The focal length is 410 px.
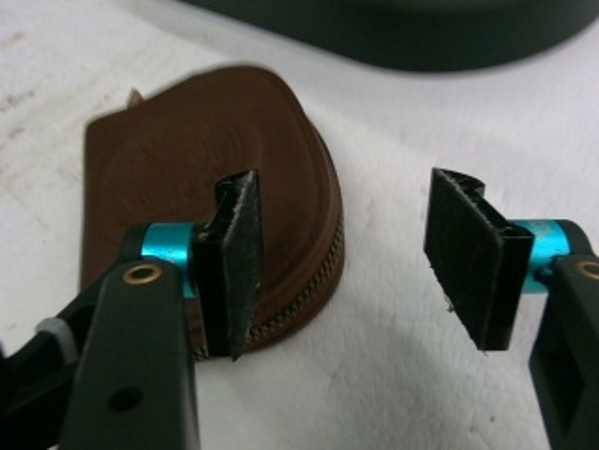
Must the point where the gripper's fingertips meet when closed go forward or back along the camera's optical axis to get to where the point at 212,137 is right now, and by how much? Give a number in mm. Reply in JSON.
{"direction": "forward", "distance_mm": 27}

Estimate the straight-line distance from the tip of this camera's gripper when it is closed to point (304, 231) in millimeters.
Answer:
12

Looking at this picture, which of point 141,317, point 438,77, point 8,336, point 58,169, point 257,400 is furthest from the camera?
point 58,169

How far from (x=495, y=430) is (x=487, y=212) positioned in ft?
0.196

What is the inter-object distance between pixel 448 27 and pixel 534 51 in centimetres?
4.0

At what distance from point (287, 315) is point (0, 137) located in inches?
7.76

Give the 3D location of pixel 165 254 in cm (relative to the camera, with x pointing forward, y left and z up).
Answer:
(7.8, 2.5, -0.5)

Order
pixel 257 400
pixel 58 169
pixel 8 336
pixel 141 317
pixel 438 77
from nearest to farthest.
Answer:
pixel 141 317, pixel 257 400, pixel 8 336, pixel 438 77, pixel 58 169

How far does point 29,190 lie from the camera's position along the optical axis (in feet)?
0.621

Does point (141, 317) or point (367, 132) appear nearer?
point (141, 317)

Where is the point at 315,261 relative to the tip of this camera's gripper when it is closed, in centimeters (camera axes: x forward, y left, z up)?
(0.1, 0.8, -0.4)

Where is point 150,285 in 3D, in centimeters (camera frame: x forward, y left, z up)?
(6.8, 2.4, -1.0)

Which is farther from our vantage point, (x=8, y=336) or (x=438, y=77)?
(x=438, y=77)

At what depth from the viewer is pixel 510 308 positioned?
73mm

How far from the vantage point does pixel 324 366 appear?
11.8 cm

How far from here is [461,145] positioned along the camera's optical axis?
14.8 centimetres

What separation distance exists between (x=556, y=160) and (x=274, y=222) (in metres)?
0.099

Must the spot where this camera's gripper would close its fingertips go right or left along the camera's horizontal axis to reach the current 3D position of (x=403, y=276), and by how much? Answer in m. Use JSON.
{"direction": "right", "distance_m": 0.020}

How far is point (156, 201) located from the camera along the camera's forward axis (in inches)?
5.06

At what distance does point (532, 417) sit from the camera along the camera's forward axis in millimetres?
99

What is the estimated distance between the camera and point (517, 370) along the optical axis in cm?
10.6

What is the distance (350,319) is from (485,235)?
0.196ft

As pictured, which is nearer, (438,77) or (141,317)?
(141,317)

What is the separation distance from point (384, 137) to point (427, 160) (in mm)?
20

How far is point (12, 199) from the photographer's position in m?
0.188

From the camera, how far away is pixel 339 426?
10.8cm

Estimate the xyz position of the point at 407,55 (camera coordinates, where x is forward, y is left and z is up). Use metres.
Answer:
(0.166, -0.045, 0.070)
